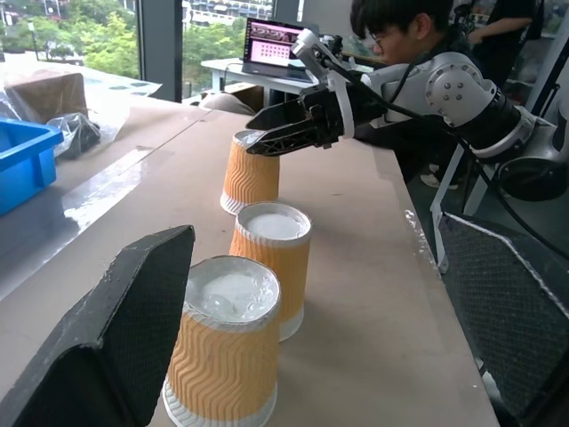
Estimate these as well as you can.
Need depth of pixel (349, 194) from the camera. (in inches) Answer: about 19.4 in
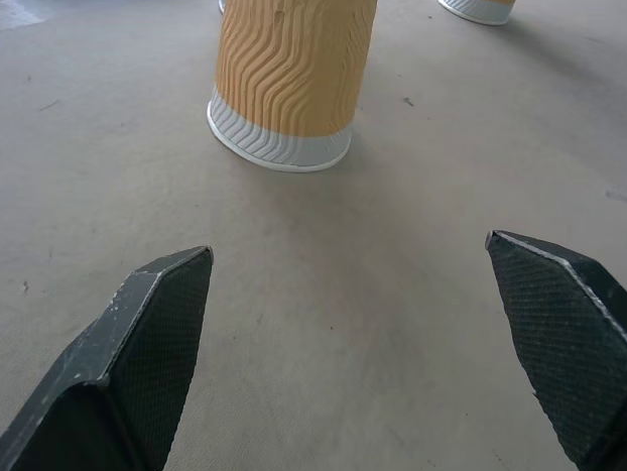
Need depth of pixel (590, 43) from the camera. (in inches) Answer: about 14.5 in
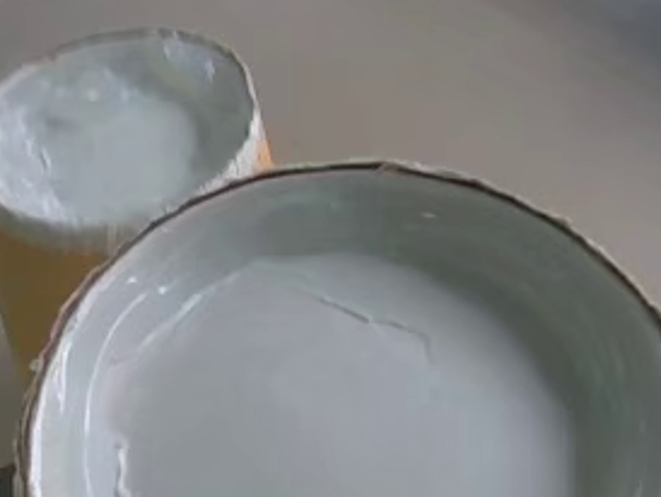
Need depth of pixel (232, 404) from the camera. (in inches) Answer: about 3.2 in
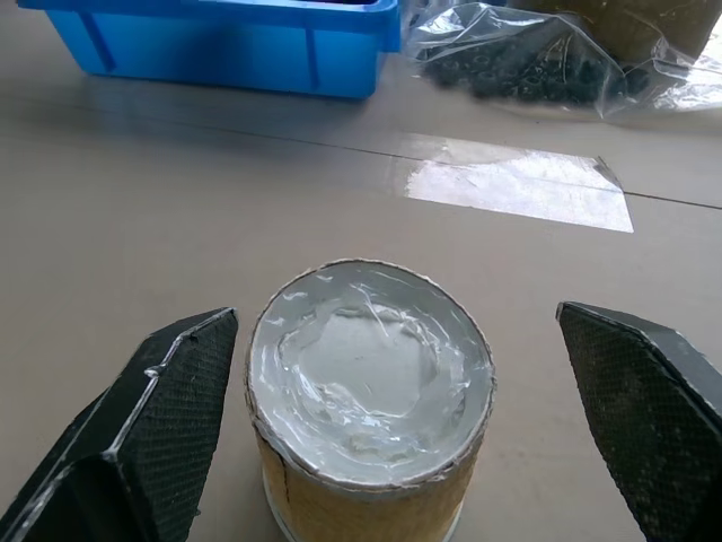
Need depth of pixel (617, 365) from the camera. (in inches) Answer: about 3.1 in
